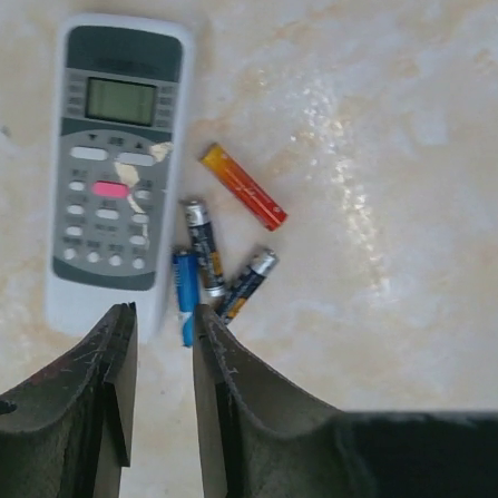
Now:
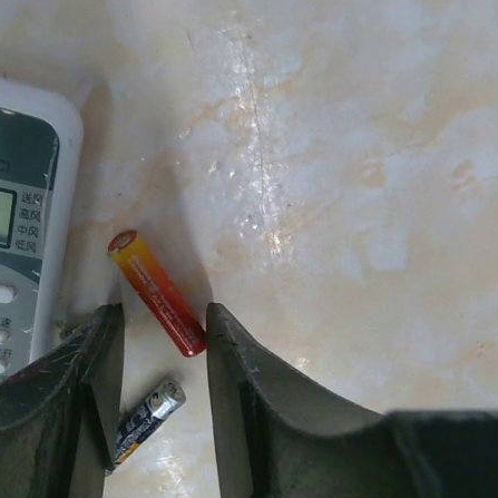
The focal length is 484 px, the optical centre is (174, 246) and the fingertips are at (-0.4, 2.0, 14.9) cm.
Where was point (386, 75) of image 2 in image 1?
out of view
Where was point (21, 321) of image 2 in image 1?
[159, 183]
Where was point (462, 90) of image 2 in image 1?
out of view
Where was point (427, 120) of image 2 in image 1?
[444, 20]
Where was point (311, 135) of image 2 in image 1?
[355, 42]
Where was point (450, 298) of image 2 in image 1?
[494, 167]
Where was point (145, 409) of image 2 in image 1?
[248, 269]
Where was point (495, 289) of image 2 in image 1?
out of view
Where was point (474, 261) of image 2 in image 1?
out of view
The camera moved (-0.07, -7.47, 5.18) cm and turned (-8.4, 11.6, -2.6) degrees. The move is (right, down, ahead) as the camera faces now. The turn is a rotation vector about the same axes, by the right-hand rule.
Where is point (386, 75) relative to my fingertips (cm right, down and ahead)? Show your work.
In image 1: out of view, so can't triangulate
Estimated depth ≈ 12.9 cm
Right of the camera = (x - centre x) * depth / focal length = (386 - 174) * 12.9 / 484 = 5.7 cm
Down from the camera = (y - centre y) * depth / focal length = (75 - 246) * 12.9 / 484 = -4.6 cm
From the fingertips = (right, down, depth) - fingertips = (5.7, -4.6, 12.9) - (-0.4, 2.0, 14.9) = (6.1, -6.6, -2.0) cm
Between the fingers? no
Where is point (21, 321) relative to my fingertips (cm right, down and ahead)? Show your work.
In image 1: (159, 183)
Lens distortion: small
Corrected for the turn = (159, 183) rotated by (8.4, -11.6, 2.6) degrees = (61, 103)
Disparity in y = 103 - 321 = -218 px
Pixels from centre = 103 - 246 = -143 px
Depth = (focal length * move down - pixels from centre * move ahead) / disparity = (484 * (-7.47) - (-143) * 5.18) / (-218) = (-3615.48 - (-740.74)) / (-218) = -2874.74 / (-218) = 13.2 cm
Right of the camera = (x - centre x) * depth / focal length = (21 - 174) * 13.2 / 484 = -4.2 cm
Down from the camera = (y - centre y) * depth / focal length = (321 - 246) * 13.2 / 484 = 2.0 cm
From the fingertips = (right, down, depth) - fingertips = (-4.2, 2.0, 13.2) - (-0.4, 2.0, 14.9) = (-3.8, 0.0, -1.7) cm
Between the fingers? maybe
